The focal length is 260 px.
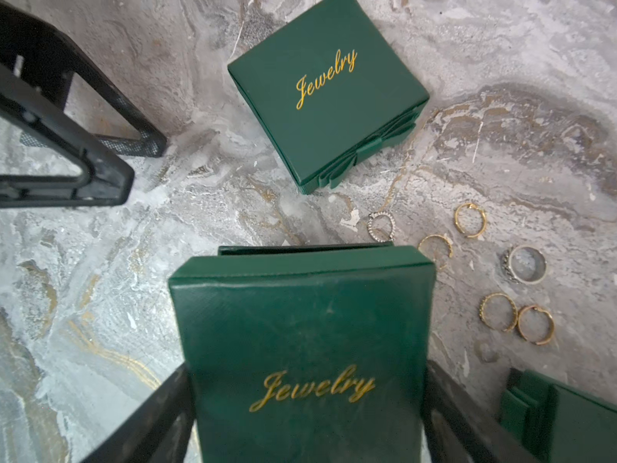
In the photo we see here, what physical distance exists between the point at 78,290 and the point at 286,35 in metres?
0.211

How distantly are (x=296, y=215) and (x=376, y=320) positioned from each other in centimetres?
10.6

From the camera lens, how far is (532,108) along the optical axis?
0.168m

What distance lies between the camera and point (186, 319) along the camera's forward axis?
0.252 ft

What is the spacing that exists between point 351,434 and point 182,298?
0.228 feet

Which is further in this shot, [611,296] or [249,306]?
[611,296]

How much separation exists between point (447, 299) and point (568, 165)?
0.111 meters

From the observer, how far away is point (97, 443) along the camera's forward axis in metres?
0.168

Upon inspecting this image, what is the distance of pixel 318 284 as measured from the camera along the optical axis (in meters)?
0.077

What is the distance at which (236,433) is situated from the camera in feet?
0.283

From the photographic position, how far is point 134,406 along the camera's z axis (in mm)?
169

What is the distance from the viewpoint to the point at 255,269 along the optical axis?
80 mm

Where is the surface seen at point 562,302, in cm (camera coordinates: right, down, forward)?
(15.0, 3.9, 15.1)

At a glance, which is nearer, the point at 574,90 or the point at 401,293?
the point at 401,293

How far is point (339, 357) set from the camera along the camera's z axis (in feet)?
0.269

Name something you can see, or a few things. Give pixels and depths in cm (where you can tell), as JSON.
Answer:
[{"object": "bow", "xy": [370, 150], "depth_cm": 14.4}, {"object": "green box", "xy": [303, 340], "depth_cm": 8.0}, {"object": "silver band", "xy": [525, 265]}]

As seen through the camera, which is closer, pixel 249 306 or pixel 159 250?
pixel 249 306

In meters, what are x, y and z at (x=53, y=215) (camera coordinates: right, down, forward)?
(-0.190, -0.011, 0.194)
